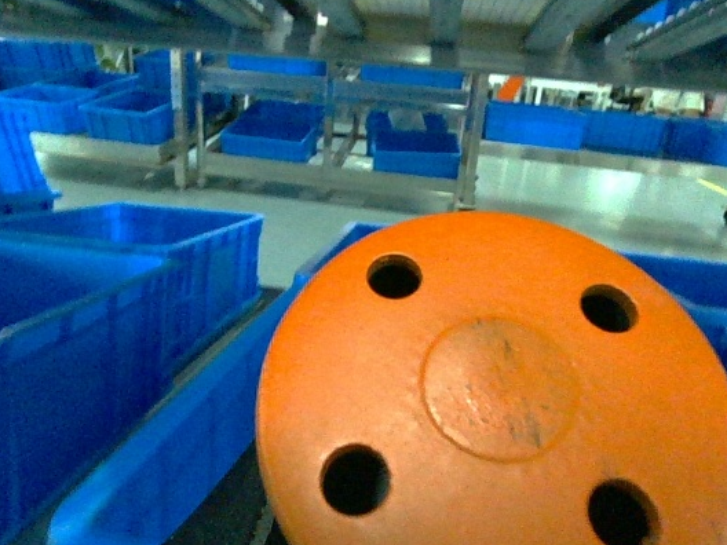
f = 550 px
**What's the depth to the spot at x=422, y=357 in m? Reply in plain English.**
The spot at x=422, y=357 lies at roughly 0.077 m from the camera.

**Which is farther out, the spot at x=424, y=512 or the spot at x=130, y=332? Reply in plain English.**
Ranking the spot at x=424, y=512 and the spot at x=130, y=332 by depth, the farther comes out as the spot at x=130, y=332.

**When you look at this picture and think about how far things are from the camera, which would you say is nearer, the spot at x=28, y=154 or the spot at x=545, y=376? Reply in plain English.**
Of the spot at x=28, y=154 and the spot at x=545, y=376, the camera is closer to the spot at x=545, y=376.

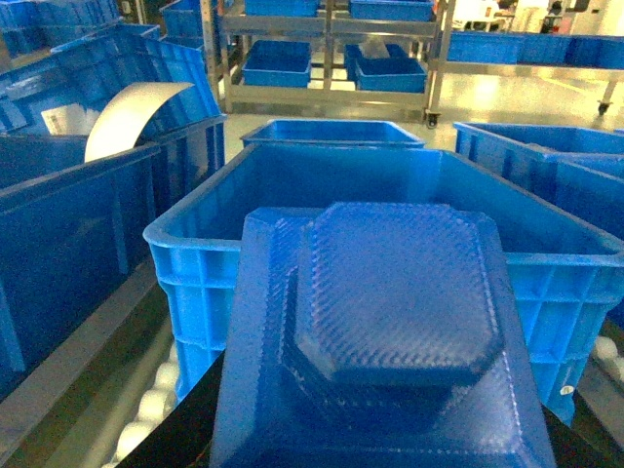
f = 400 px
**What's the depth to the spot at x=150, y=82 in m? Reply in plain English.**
The spot at x=150, y=82 lies at roughly 0.605 m from the camera.

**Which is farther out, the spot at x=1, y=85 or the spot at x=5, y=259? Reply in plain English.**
Ranking the spot at x=1, y=85 and the spot at x=5, y=259 by depth, the farther comes out as the spot at x=1, y=85.

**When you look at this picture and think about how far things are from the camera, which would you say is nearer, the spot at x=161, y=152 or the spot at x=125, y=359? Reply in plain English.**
Of the spot at x=161, y=152 and the spot at x=125, y=359, the camera is closer to the spot at x=125, y=359.

